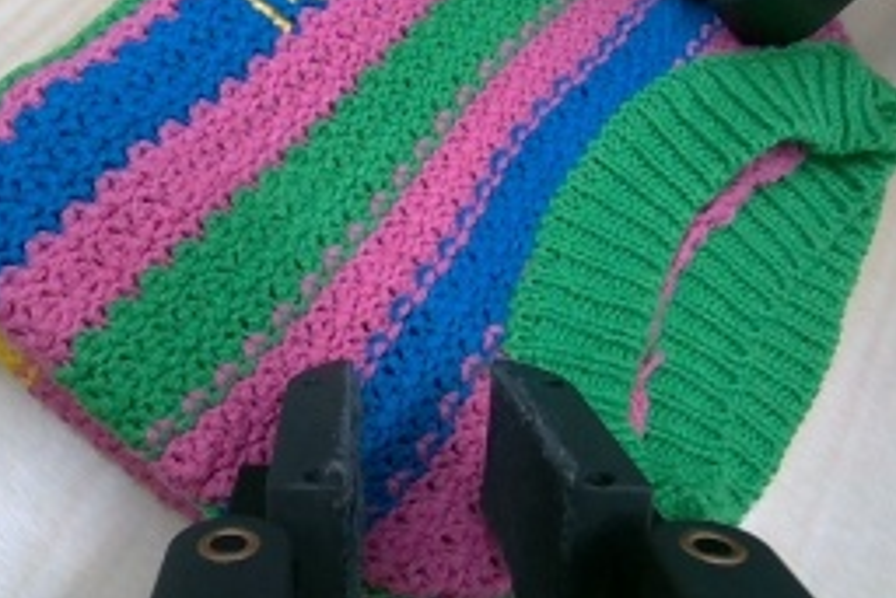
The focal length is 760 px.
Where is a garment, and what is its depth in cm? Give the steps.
Position in the image: (411, 166)
Endpoints: (105, 10), (783, 449)
Size in pixels = sqrt((783 - 105)**2 + (449 - 10)**2) = 808 px
Real size ~ 11.8 cm
Depth = focal length * real size / size in pixels = 760 * 11.8 / 808 = 11.1 cm
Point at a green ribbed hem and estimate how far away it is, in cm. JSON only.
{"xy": [750, 330], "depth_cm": 11.9}
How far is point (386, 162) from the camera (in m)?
0.106
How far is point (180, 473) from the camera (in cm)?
9.0
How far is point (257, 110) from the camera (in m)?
0.103
